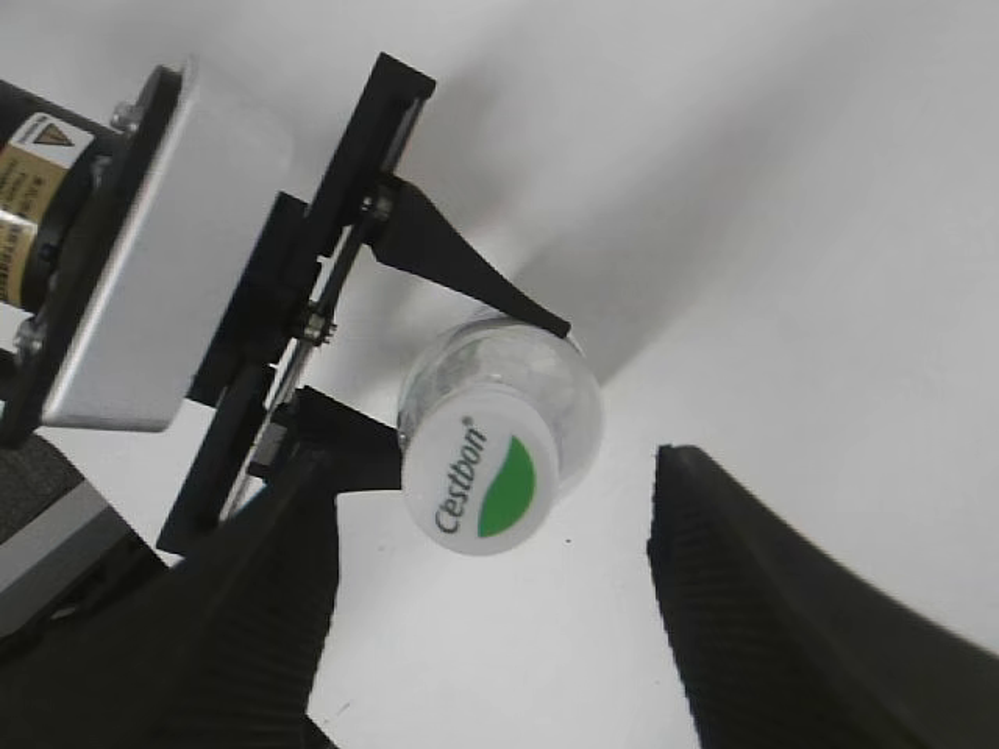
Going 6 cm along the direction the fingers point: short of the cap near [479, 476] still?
no
